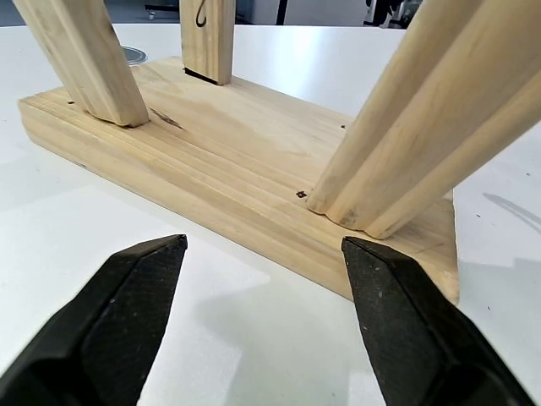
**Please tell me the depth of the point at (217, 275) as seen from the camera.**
Its depth is about 4.8 inches.

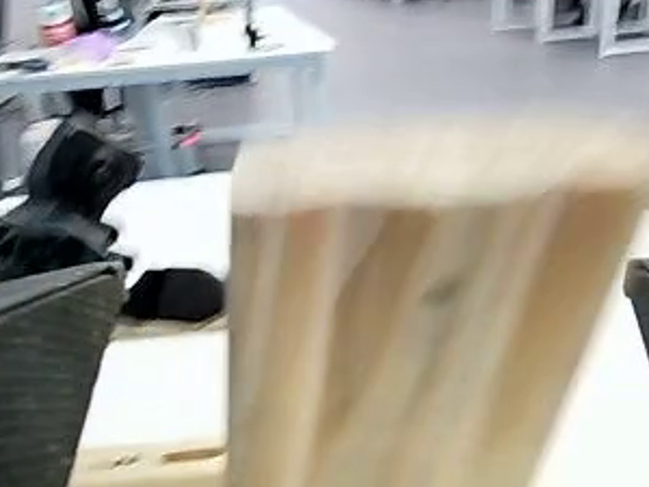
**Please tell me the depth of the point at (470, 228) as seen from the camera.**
Its depth is about 3.3 inches.

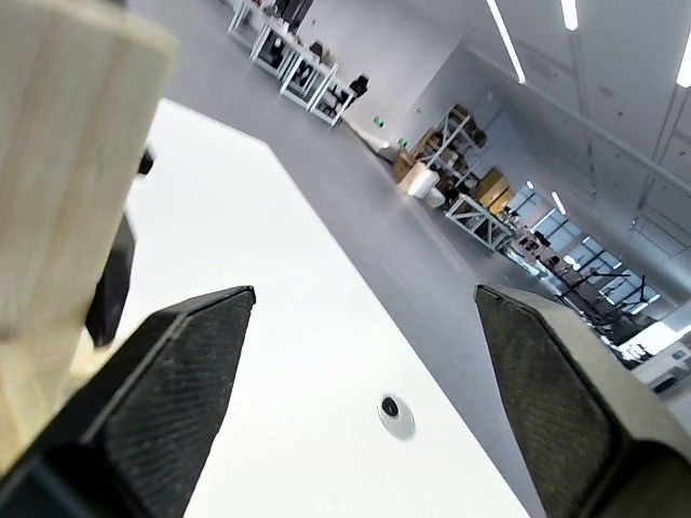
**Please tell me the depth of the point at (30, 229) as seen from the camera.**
Its depth is about 3.0 inches.

